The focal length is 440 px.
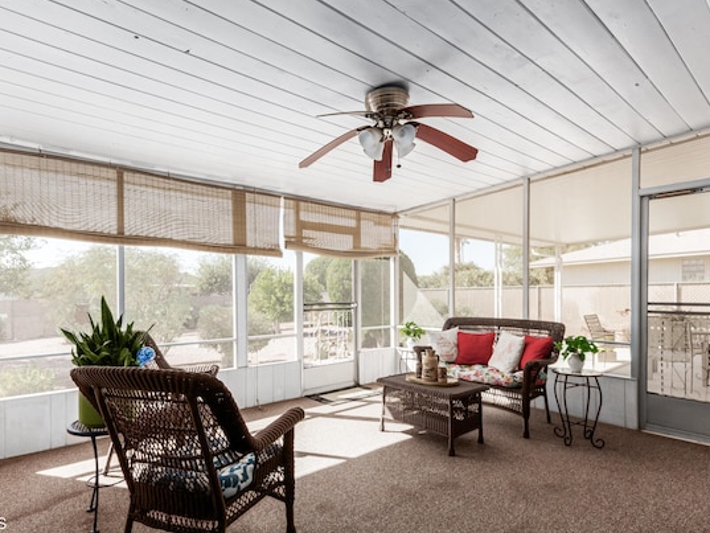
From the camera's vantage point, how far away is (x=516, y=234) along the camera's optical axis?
5026 millimetres

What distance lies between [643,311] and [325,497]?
10.3 feet

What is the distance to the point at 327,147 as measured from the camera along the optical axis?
2.72 metres

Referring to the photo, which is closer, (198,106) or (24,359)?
(198,106)

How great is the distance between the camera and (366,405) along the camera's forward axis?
4.87 metres

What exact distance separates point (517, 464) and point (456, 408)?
1.91ft

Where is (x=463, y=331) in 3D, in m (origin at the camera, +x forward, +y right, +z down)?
(5.12, 1.24, 0.74)

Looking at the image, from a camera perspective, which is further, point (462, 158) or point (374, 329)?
point (374, 329)

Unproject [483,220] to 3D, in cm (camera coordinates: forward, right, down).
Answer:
(542, 154, -56)

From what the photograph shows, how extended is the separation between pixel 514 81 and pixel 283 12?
1435 mm

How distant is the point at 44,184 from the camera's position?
3470 millimetres

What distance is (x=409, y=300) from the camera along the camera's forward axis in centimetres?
635

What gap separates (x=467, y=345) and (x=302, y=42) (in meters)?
3.54

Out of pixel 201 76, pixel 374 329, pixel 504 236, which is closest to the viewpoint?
pixel 201 76

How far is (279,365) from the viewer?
5168 millimetres

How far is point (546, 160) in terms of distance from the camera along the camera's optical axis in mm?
4264

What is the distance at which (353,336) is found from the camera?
20.1 feet

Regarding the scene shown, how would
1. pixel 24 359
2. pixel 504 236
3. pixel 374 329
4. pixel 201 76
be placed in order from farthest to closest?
pixel 374 329 → pixel 504 236 → pixel 24 359 → pixel 201 76

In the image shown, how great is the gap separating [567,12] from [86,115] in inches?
115

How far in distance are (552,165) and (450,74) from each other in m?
2.36

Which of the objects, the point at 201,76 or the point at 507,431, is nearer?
the point at 201,76

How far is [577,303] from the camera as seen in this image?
4.47 metres

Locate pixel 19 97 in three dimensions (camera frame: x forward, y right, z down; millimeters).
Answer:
(2637, -2073, -1044)
